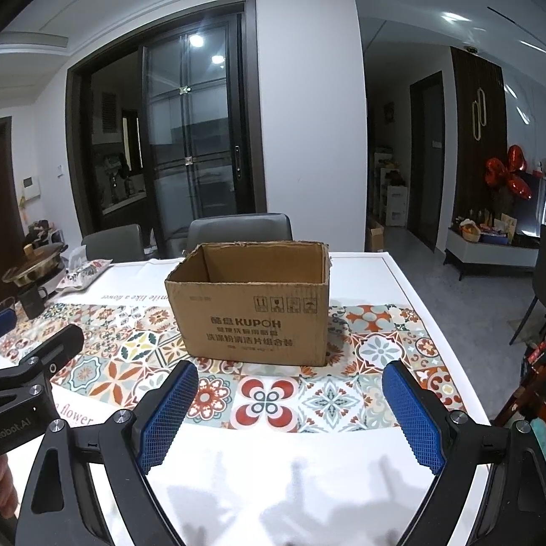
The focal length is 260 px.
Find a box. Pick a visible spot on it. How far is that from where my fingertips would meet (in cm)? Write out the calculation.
Where the fingertips would meet: at (292, 360), depth ≈ 12.9 cm
Box: at (252, 319), depth ≈ 34.9 cm
Forward = object depth - fingertip depth = 34.9 - 12.9 = 22.0 cm
Right of the fingertips ≈ -5.3 cm
Down from the fingertips ≈ 0.5 cm
Distance = √(forward² + right² + down²) = √(22.0² + (-5.3)² + 0.5²) = 22.6 cm
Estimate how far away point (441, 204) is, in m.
2.36
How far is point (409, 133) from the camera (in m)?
2.75
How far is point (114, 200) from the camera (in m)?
2.42
